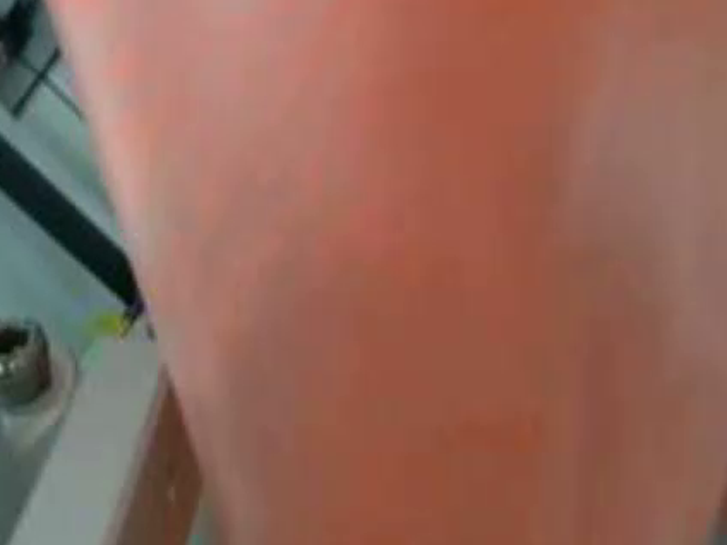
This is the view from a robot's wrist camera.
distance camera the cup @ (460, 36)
~49 millimetres

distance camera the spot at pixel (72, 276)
~1283 millimetres

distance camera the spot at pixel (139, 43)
~53 millimetres

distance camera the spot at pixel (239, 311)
~62 millimetres

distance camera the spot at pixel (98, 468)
~74 millimetres

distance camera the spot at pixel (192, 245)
~60 millimetres

